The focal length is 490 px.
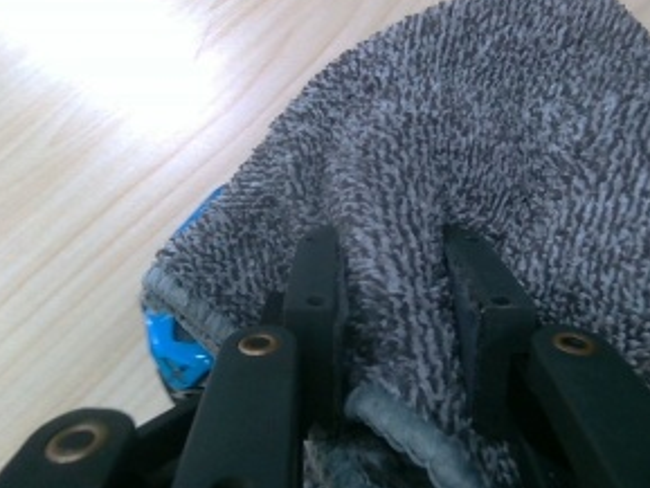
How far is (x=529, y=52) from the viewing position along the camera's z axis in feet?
0.33

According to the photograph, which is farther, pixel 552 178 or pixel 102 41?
pixel 102 41

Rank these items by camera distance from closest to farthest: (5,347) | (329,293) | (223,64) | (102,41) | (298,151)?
(329,293) < (298,151) < (5,347) < (223,64) < (102,41)

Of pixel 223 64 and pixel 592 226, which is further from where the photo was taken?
pixel 223 64

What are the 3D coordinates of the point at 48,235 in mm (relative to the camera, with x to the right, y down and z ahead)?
(-107, -4, 192)

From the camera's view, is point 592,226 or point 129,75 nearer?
point 592,226

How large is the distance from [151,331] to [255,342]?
0.08 meters

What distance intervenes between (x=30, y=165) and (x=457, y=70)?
0.19 meters

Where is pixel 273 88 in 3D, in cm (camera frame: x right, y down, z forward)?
(-2.2, -6.6, 20.9)

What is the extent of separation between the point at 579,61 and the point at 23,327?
0.617 feet

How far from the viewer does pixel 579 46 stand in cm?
9.8

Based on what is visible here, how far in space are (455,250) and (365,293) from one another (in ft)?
0.06

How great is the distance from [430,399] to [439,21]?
0.272 feet

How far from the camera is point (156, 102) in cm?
21.6

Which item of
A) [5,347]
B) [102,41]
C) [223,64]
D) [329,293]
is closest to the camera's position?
[329,293]

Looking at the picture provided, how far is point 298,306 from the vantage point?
0.236ft

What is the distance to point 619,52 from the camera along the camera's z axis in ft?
0.31

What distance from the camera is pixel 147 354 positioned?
6.41 inches

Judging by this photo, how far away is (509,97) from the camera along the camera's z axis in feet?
0.32

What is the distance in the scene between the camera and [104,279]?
0.18 meters

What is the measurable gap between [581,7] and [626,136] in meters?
0.03

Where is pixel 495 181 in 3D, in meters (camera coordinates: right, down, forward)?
(0.033, -0.012, 0.093)

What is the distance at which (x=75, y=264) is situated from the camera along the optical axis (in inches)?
7.23
